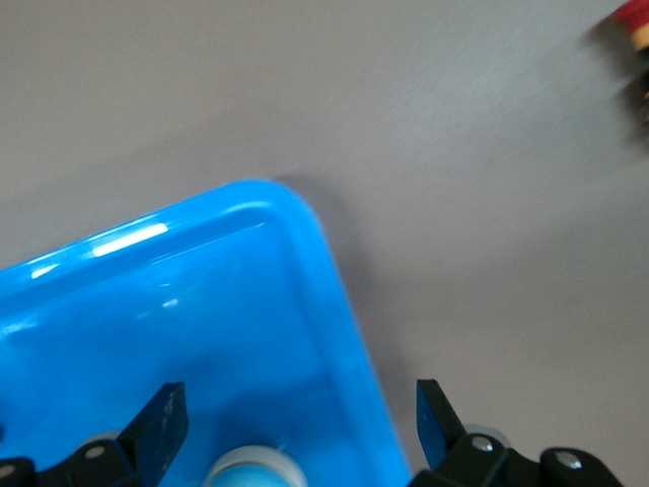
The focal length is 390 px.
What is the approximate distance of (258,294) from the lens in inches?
9.17

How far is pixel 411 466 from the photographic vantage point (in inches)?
9.54

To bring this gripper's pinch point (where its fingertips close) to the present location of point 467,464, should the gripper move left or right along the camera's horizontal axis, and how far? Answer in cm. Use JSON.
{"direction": "right", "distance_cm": 4.6}

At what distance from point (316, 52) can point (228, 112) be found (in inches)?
2.38

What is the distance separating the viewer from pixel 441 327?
23.2cm

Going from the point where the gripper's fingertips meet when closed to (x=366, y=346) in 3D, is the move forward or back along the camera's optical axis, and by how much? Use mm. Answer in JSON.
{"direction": "forward", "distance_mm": 71}

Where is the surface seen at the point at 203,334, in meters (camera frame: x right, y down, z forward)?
(-0.075, 0.054, 0.237)

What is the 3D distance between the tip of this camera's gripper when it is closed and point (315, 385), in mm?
77

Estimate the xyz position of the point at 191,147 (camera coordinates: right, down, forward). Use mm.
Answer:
(-79, -57, 229)

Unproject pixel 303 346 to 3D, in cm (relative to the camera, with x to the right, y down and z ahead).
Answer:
(-1.4, 6.1, 23.5)

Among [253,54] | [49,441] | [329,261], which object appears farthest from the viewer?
[49,441]

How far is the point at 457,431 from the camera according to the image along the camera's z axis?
114mm

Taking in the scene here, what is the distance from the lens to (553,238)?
0.22 meters

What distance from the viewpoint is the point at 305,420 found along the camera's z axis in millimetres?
240

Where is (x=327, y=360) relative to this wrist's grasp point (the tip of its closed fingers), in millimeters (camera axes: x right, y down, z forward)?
(11, 9, 71)

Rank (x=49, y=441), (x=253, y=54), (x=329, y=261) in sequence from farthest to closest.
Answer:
(x=49, y=441) → (x=253, y=54) → (x=329, y=261)

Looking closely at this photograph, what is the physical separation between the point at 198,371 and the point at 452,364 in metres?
0.15

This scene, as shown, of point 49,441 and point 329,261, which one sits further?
point 49,441

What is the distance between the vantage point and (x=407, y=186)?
0.23 metres

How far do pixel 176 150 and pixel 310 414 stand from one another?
178 mm

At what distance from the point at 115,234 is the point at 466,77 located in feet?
0.68

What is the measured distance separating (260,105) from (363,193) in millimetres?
78

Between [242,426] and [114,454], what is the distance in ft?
0.50

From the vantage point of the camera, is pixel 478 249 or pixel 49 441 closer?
pixel 478 249

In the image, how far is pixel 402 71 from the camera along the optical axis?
219 millimetres

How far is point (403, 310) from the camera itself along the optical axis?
23.2 centimetres

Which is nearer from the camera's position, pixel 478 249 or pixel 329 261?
pixel 329 261
